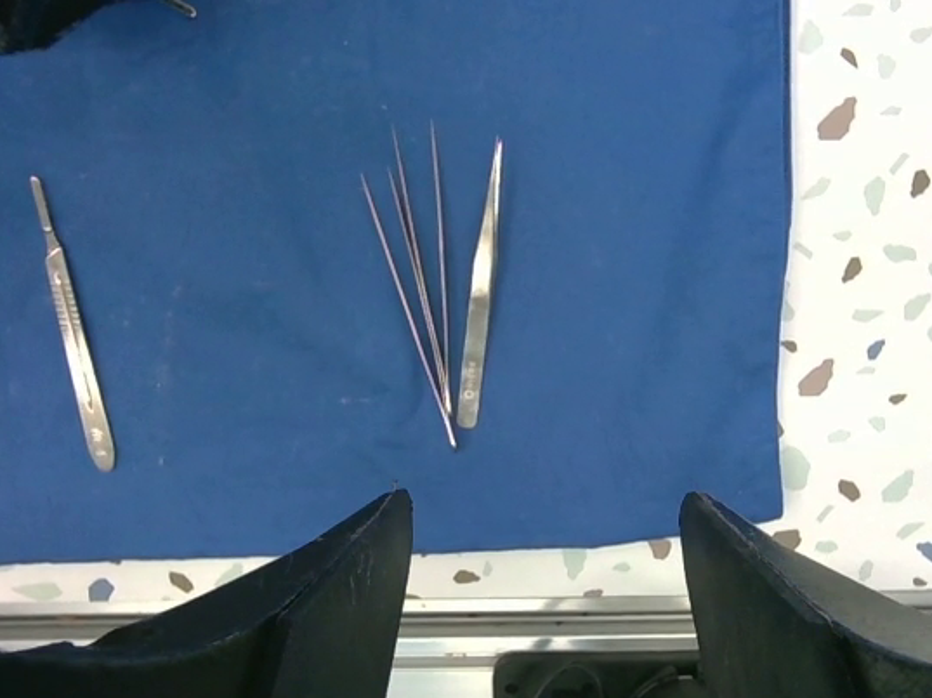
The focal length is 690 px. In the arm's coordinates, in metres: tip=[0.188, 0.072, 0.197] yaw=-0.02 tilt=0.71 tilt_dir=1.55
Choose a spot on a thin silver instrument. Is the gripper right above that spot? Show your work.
Thin silver instrument: at (92, 408)
Where the gripper would land: (549, 402)
Gap right in the picture ≈ -0.220 m
Gap up in the picture ≈ -0.002 m
Picture right, in the arm's axes = (cos(yaw), sin(yaw)) = (cos(-0.02), sin(-0.02)) = (1.000, -0.020)
Picture up, in the arm's axes = (-sin(yaw), cos(yaw)) = (0.020, 1.000)
Move = gap right · picture right + gap up · picture up = -0.220 · (1.000, -0.020) + (-0.002) · (0.020, 1.000) = (-0.220, 0.002) m
New position = tip + move = (0.188, 0.072) + (-0.220, 0.002) = (-0.032, 0.074) m
Distance to move = √((-0.220)² + 0.002²) = 0.220 m
Lined up (within 0.02 m)? 0.220 ≥ 0.02, so no
